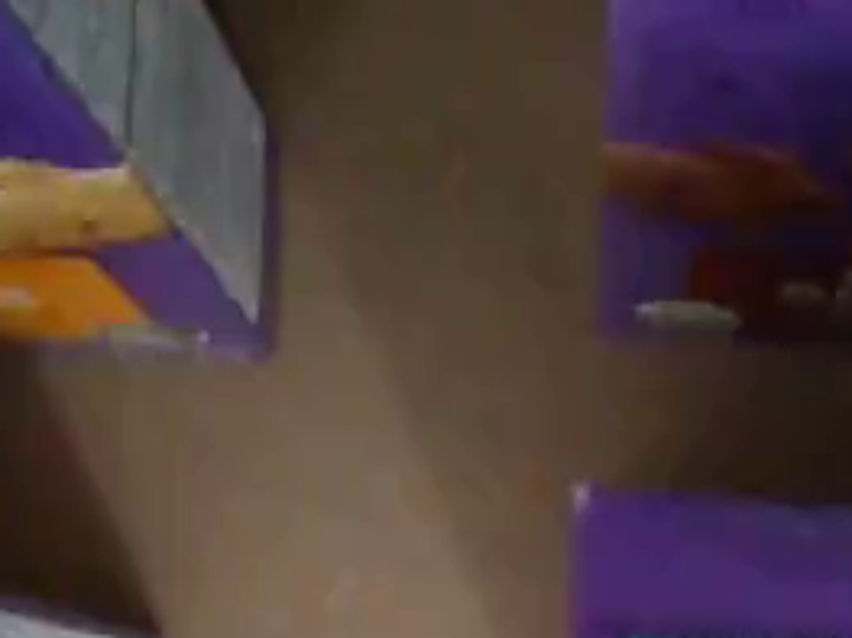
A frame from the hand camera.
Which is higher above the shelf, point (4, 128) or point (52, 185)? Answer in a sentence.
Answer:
It's point (4, 128).
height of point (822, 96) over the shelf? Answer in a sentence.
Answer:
Its height is 6.1in.
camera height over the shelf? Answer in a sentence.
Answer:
It's 15.9in up.
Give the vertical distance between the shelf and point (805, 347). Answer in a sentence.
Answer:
Its height is 0.0in.
